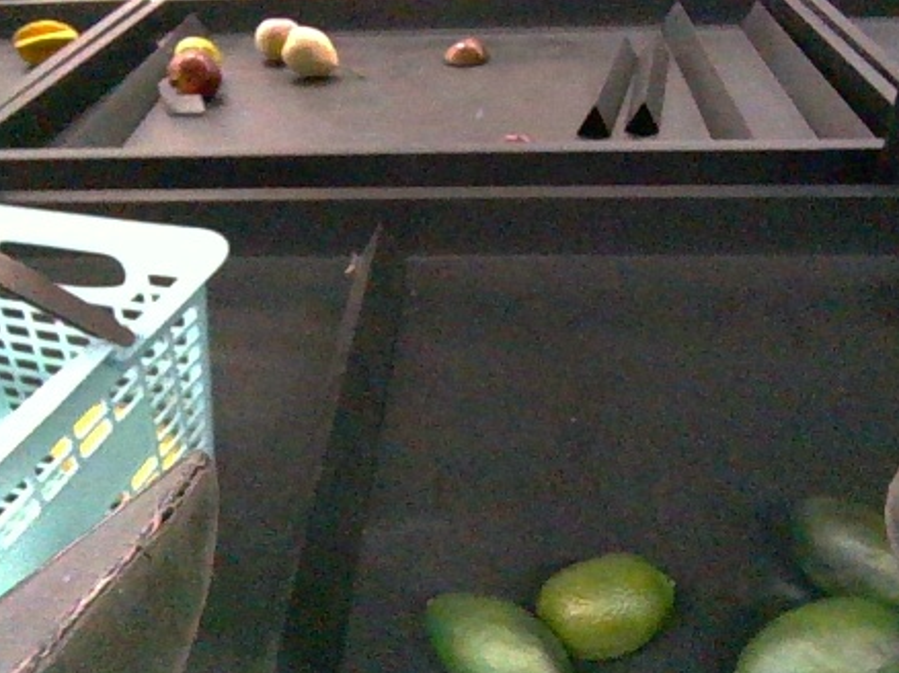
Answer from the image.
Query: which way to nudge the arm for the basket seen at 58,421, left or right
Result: left
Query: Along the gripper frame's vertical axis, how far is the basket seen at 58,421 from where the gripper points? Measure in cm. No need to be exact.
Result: down by 16
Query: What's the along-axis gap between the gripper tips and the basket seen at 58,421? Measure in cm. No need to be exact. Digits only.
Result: 22
